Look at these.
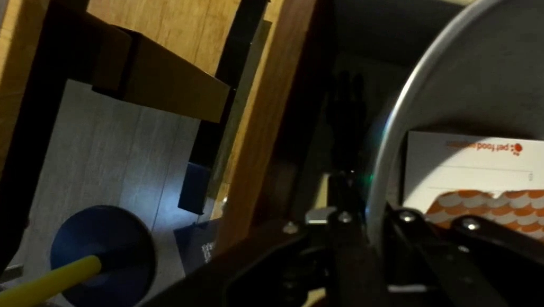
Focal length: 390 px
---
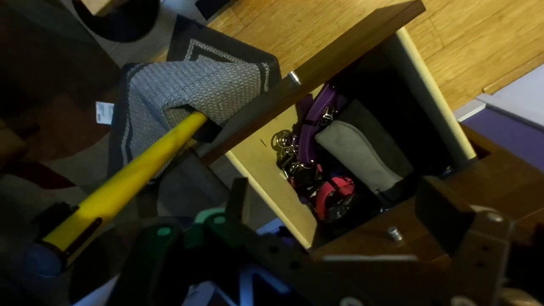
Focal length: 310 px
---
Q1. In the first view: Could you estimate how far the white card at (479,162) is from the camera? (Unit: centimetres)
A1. 20.3

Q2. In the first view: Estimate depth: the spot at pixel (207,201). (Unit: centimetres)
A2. 116.8

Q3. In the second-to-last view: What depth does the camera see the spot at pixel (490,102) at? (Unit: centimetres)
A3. 20.3

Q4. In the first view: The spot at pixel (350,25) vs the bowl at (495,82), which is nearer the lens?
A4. bowl at (495,82)

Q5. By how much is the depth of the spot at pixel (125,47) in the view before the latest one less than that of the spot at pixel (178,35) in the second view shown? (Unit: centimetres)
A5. 79.7

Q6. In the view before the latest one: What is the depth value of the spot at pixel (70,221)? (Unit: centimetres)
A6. 130.0

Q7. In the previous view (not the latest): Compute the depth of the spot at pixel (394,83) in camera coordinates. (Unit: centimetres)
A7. 33.0

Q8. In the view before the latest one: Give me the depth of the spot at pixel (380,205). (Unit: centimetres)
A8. 13.4

